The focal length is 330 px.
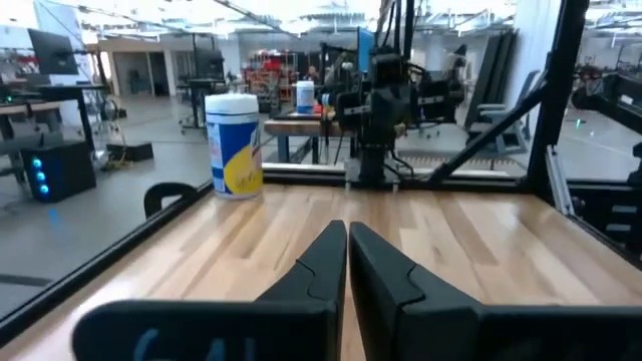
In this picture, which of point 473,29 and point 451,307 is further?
point 473,29

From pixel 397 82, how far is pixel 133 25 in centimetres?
592.1

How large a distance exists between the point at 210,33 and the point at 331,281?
225.82 inches

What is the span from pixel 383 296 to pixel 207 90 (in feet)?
17.596

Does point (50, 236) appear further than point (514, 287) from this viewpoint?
Yes

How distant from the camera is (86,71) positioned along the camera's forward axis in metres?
4.226

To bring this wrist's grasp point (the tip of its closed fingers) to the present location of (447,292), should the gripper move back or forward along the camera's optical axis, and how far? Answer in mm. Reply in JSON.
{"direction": "back", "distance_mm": 47}

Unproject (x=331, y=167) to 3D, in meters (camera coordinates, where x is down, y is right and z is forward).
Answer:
(-0.043, 0.021, 0.841)

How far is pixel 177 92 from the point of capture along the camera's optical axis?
540.5 centimetres

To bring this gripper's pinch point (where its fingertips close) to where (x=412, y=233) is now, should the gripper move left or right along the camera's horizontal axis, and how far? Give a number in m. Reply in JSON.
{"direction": "right", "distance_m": 0.140}

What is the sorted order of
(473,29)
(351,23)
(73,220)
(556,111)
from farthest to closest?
(351,23) → (473,29) → (73,220) → (556,111)

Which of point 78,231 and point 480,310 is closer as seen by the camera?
point 480,310

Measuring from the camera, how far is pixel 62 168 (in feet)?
10.404

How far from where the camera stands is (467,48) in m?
4.348

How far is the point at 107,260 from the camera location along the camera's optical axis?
1.492 ft

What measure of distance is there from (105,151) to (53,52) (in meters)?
1.220

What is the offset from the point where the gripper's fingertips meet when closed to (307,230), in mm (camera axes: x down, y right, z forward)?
(59, -37, 446)

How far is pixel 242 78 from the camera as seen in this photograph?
4.904 m

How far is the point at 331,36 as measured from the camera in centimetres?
489.9

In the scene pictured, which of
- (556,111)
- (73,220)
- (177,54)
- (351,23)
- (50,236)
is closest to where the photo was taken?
(556,111)

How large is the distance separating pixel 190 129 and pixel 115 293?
17.189 feet

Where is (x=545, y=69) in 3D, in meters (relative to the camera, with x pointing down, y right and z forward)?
(-0.237, 0.458, 0.663)

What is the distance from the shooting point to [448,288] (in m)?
0.063

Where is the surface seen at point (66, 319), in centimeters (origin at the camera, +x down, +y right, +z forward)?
(15.0, -28.5, 35.7)

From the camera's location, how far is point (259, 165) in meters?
0.711

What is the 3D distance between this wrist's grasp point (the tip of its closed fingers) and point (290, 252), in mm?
393

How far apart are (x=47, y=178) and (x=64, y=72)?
1492mm
